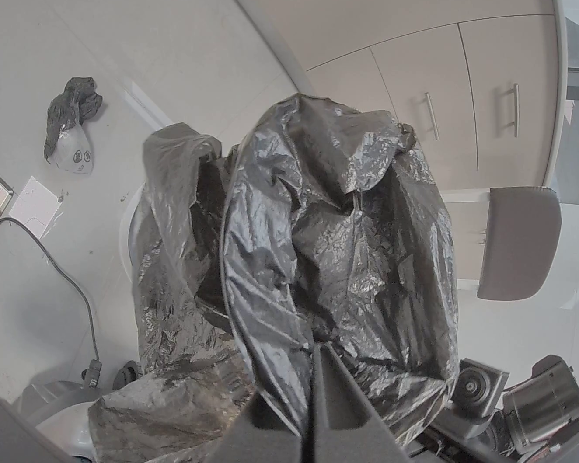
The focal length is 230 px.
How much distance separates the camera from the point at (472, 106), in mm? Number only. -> 423
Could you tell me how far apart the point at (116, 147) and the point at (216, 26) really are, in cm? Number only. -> 44.5
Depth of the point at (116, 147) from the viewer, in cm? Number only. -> 40.5
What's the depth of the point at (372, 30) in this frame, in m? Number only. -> 0.405
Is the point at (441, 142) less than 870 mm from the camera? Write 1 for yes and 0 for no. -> 1
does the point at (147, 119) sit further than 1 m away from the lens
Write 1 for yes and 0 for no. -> 0
